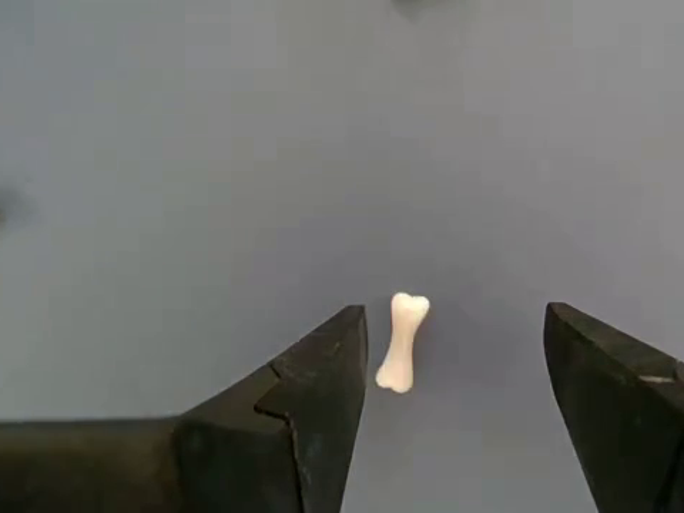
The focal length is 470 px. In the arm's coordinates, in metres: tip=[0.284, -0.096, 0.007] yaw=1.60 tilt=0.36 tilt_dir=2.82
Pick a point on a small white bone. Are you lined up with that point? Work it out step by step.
Small white bone: pixel (401, 342)
Spot straight below the gripper: (442, 325)
Gap right in the picture ~ -0.012 m
Gap up in the picture ~ -0.005 m
Picture right, in the arm's axes = (cos(yaw), sin(yaw)) = (cos(1.60), sin(1.60)) = (-0.029, 1.000)
Picture up, in the arm's axes = (-sin(yaw), cos(yaw)) = (-1.000, -0.029)
Move = gap right * picture right + gap up * picture up = -0.012 * (-0.029, 1.000) + (-0.005) * (-1.000, -0.029) = (0.005, -0.012) m
Goal = tip + move = (0.284, -0.096) + (0.005, -0.012) = (0.289, -0.108) m
Length of the move = sqrt(0.005**2 + (-0.012)**2) = 0.013 m
Lined up (within 0.02 m)? 0.013 < 0.02, so yes
